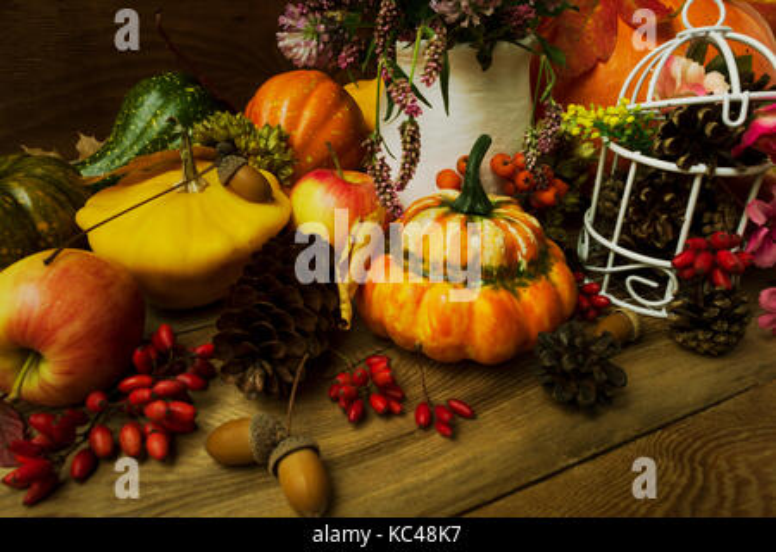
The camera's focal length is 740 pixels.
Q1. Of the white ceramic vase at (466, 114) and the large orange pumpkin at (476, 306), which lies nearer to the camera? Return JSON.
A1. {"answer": "large orange pumpkin"}

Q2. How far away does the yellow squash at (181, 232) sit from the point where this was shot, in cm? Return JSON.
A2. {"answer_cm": 39.9}

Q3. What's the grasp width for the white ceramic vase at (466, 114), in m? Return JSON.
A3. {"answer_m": 0.096}

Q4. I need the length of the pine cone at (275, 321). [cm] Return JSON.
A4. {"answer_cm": 8.0}

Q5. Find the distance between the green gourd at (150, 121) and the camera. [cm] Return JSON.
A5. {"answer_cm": 54.2}

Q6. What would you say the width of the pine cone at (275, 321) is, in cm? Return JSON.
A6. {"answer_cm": 5.4}

